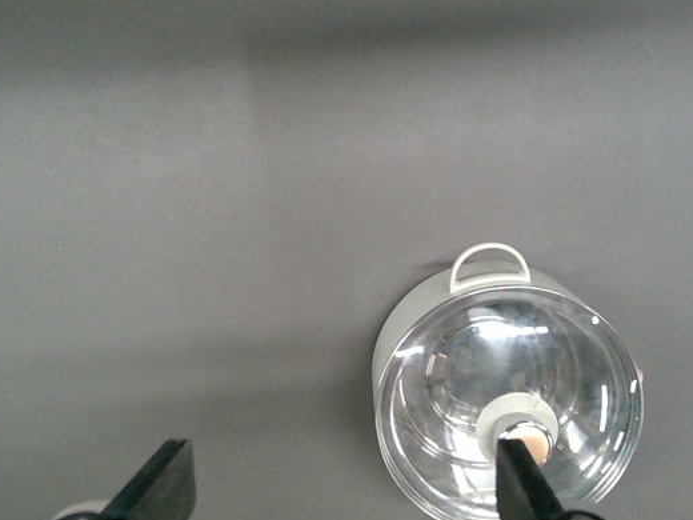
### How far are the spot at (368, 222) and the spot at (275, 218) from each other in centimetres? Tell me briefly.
About 10.2 centimetres apart.

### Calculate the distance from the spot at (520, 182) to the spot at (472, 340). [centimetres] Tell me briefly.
I'd say 17.9 centimetres.

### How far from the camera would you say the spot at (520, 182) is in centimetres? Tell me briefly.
Roughly 55.1 centimetres.

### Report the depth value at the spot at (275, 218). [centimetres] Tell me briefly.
Maybe 57.1 centimetres.

